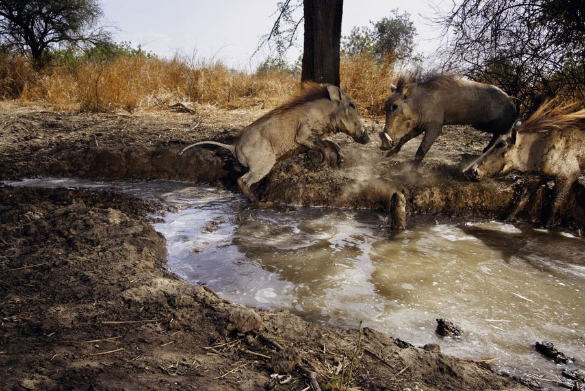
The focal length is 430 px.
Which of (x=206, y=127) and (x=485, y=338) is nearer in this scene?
(x=485, y=338)

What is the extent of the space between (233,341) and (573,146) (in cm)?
416

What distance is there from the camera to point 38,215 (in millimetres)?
3475

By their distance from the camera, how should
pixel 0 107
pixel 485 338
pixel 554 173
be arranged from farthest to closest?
pixel 0 107 > pixel 554 173 > pixel 485 338

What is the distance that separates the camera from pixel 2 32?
543 inches

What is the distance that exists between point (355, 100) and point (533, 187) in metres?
4.90

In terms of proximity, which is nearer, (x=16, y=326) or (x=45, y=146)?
(x=16, y=326)

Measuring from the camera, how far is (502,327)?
260cm

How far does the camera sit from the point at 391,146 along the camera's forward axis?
17.2 ft

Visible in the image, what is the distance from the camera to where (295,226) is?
4.39m

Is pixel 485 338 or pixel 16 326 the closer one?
pixel 16 326

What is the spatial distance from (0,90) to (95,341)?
1171 centimetres

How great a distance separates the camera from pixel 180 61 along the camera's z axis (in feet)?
38.9

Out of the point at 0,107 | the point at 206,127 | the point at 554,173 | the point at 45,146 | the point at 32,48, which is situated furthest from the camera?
the point at 32,48

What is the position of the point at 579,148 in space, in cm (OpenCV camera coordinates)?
(295, -48, 444)

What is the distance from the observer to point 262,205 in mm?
5008

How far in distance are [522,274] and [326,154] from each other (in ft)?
8.78

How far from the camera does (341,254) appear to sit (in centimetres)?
372

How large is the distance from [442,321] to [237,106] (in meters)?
7.97

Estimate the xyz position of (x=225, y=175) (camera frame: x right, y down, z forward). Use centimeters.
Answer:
(-89, -26, 572)

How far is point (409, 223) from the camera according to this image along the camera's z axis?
14.8ft

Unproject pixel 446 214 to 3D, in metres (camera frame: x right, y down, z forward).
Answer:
(1.72, 0.21, 4.82)

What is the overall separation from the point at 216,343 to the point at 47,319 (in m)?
0.85
